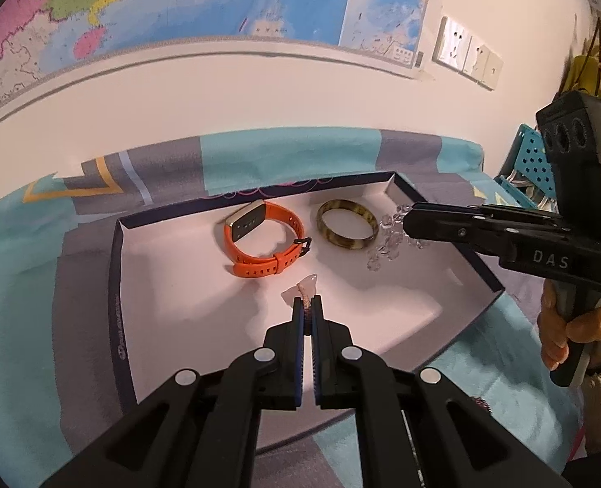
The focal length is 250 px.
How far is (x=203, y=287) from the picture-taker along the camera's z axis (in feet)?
0.579

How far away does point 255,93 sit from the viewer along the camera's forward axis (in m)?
0.246

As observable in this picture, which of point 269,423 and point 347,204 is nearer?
point 269,423

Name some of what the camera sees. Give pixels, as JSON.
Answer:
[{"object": "orange watch band", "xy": [262, 241]}, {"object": "blue perforated chair", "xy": [526, 167]}, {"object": "clear bead bracelet", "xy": [390, 241]}, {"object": "brown mottled bangle", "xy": [346, 229]}]

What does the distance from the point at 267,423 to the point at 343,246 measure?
0.516ft

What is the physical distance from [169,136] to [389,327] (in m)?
0.285

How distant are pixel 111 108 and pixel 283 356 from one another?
27.7 centimetres

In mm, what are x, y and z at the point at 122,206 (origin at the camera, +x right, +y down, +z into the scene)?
(-205, -42, 238)

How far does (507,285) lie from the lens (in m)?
0.224

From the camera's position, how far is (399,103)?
0.330 metres

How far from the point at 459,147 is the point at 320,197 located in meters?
0.405

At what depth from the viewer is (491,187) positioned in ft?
1.316

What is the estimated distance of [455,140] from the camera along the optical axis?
43.5 cm

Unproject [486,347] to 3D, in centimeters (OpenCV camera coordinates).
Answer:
(16.9, 9.5, 17.1)

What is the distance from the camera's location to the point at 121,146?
0.699 ft

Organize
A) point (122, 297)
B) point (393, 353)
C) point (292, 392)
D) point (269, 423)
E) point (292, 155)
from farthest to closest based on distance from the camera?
point (292, 155) → point (393, 353) → point (122, 297) → point (269, 423) → point (292, 392)

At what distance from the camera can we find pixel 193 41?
17.3 centimetres

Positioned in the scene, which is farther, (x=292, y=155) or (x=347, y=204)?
(x=292, y=155)
